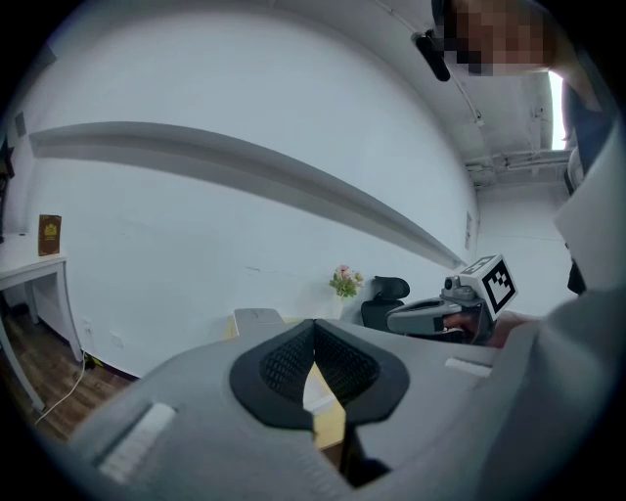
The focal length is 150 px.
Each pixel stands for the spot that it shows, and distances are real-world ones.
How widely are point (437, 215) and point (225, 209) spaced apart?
5.774 ft

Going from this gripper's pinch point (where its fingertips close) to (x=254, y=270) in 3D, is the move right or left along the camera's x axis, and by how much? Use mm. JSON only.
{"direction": "left", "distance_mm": 314}

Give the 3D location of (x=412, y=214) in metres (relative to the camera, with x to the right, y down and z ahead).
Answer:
(0.737, -0.262, 0.981)

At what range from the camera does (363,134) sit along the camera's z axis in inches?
29.39

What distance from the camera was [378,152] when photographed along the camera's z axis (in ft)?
2.625

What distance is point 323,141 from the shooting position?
63.9 centimetres

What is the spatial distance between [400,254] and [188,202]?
155.6 cm

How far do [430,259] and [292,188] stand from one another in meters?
1.762

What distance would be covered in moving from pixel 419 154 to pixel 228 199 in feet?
5.106

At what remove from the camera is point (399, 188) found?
35.49 inches

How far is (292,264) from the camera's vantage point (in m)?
0.806

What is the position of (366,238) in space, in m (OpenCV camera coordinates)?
(0.371, -0.081, 1.023)

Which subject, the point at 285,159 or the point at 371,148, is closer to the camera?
the point at 285,159

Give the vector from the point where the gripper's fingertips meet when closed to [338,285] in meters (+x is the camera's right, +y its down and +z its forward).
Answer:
(0.119, 0.133, 0.638)

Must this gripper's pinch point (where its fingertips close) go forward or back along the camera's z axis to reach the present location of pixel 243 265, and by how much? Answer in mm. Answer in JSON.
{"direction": "forward", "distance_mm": 585}

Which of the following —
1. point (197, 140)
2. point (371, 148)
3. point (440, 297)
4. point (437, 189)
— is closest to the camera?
point (440, 297)

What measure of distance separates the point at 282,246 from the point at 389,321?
0.667 meters

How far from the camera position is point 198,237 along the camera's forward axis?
0.598 meters

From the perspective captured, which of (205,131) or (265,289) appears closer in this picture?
(205,131)

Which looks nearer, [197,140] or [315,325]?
[315,325]

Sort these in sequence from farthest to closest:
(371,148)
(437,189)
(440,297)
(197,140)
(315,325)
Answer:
(437,189), (371,148), (197,140), (440,297), (315,325)

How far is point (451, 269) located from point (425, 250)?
1177mm

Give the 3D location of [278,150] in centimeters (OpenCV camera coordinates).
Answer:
(-15.7, -43.0, 55.8)

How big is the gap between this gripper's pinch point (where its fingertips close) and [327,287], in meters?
0.820

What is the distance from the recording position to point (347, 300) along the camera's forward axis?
990 mm

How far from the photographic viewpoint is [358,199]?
886 millimetres

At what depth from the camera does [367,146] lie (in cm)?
76.0
